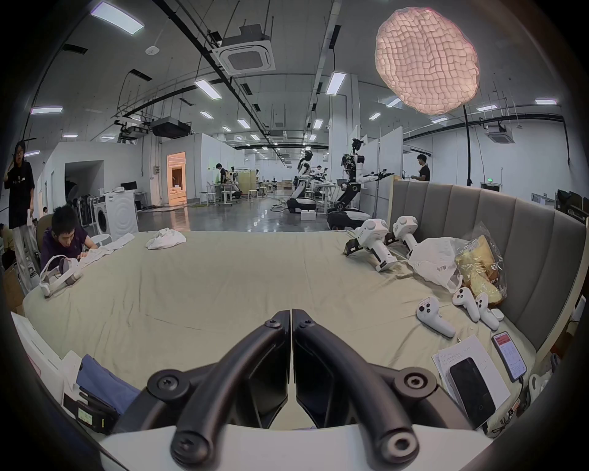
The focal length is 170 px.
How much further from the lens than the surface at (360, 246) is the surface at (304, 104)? The distance from the camera to the surface at (304, 104) minus the distance to the surface at (360, 246) comes out to 515 centimeters.
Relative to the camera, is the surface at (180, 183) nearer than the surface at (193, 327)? no
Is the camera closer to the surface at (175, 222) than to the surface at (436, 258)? no
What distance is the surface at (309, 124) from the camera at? In this image, the depth of the surface at (309, 124) is roughly 657 centimeters.
